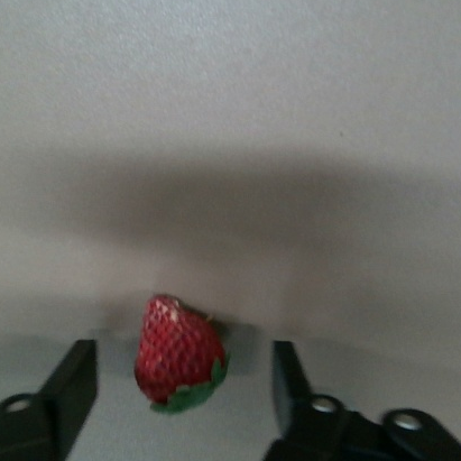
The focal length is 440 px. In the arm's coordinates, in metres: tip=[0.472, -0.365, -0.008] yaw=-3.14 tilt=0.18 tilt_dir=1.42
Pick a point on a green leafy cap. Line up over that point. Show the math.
Green leafy cap: pixel (187, 398)
Spot straight below the gripper: (183, 361)
Error right in the picture ≈ 0.004 m
Error up in the picture ≈ 0.005 m (measured in the arm's xy plane; from this camera angle, the point appears below the landing spot)
Picture right, in the arm's axes = (cos(yaw), sin(yaw)) = (cos(-3.14), sin(-3.14)) = (-1.000, -0.002)
Picture up, in the arm's axes = (-sin(yaw), cos(yaw)) = (0.002, -1.000)
Move = error right × picture right + error up × picture up = 0.004 × (-1.000, -0.002) + 0.005 × (0.002, -1.000) = (-0.004, -0.005) m
New position = tip + move = (0.472, -0.365) + (-0.004, -0.005) = (0.468, -0.370) m
Length of the move = √((-0.004)² + (-0.005)²) = 0.006 m
Lined up before moving (within 0.02 m)? 0.006 < 0.02, so yes
